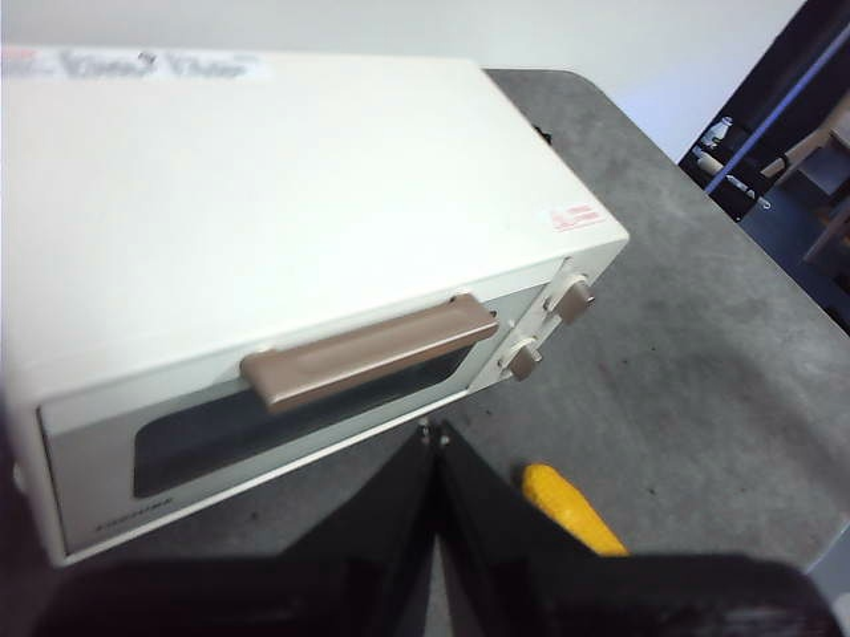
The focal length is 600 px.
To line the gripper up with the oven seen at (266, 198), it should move 8.7 cm to the left and 2.1 cm up.
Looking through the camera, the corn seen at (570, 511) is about 46.2 cm away.
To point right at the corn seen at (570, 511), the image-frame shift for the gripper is down.
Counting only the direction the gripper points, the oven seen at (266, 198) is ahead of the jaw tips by 20.5 cm.
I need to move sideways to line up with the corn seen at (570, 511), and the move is 10.2 cm to the right.
